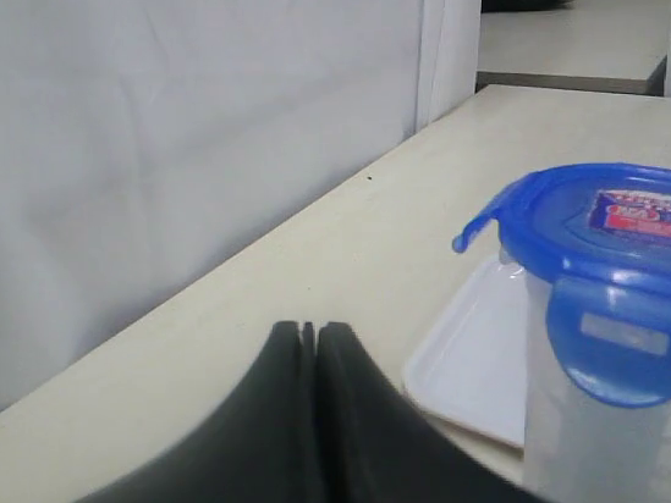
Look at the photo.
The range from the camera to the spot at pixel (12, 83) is 39.3 centimetres.
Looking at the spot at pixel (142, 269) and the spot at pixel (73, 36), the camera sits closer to the spot at pixel (73, 36).
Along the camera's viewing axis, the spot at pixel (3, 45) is 38.8 centimetres out.
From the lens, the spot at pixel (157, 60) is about 47.9 centimetres away.
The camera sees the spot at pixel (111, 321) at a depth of 50.1 centimetres.
